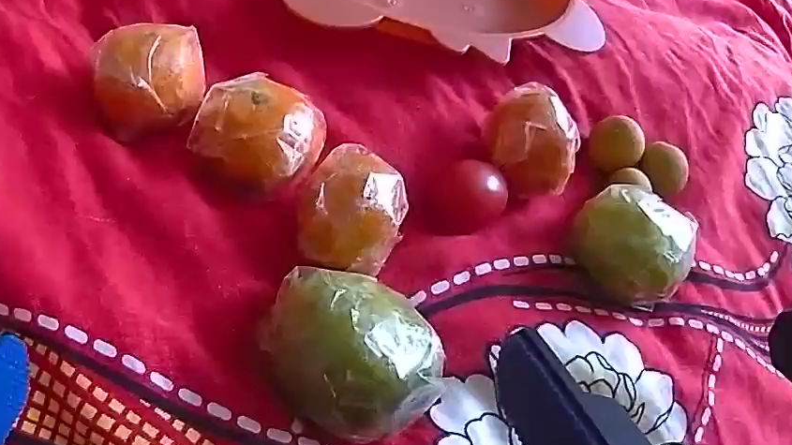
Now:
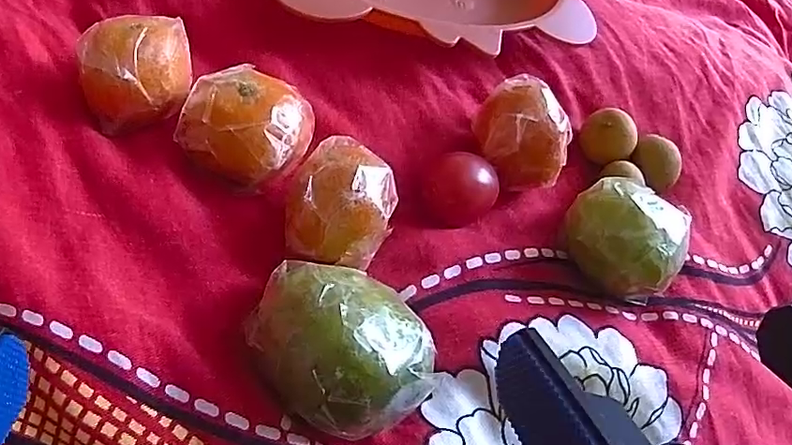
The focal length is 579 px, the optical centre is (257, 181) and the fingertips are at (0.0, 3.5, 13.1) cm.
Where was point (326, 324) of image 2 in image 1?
[338, 329]
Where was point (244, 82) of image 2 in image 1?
[256, 90]
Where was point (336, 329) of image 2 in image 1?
[347, 334]
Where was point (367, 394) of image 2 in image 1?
[378, 398]
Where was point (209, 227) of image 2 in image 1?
[222, 233]
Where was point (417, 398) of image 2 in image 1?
[426, 402]
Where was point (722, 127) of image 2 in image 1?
[729, 134]
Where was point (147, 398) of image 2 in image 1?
[161, 401]
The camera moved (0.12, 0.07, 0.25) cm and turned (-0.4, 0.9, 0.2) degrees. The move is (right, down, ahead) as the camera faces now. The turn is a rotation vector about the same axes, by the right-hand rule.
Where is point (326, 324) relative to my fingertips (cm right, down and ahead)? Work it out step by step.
Match in image 1: (338, 329)
Lens distortion: small
Corrected for the turn = (338, 329) rotated by (0.4, -0.9, -0.2) degrees = (329, 324)
Parallax in x = 329 - 326 = 3 px, too small to triangulate
Depth ≈ 14.6 cm
Right of the camera = (x - centre x) * depth / focal length = (326 - 257) * 14.6 / 579 = 1.7 cm
Down from the camera = (y - centre y) * depth / focal length = (324 - 181) * 14.6 / 579 = 3.6 cm
Offset = (right, down, depth) - fingertips = (1.7, 3.6, 14.6) - (0.0, 3.5, 13.1) = (1.7, 0.1, 1.5) cm
Is that point where the fingertips would close? maybe
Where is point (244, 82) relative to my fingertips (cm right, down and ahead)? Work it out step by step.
Match in image 1: (256, 90)
Lens distortion: small
Corrected for the turn = (256, 90) rotated by (0.4, -0.9, -0.2) degrees = (247, 86)
Parallax in y = 86 - 82 = 4 px, too small to triangulate
Depth ≈ 19.4 cm
Right of the camera = (x - centre x) * depth / focal length = (244 - 257) * 19.4 / 579 = -0.4 cm
Down from the camera = (y - centre y) * depth / focal length = (82 - 181) * 19.4 / 579 = -3.3 cm
Offset = (right, down, depth) - fingertips = (-0.4, -3.3, 19.4) - (0.0, 3.5, 13.1) = (-0.4, -6.8, 6.3) cm
Is that point where the fingertips would close? no
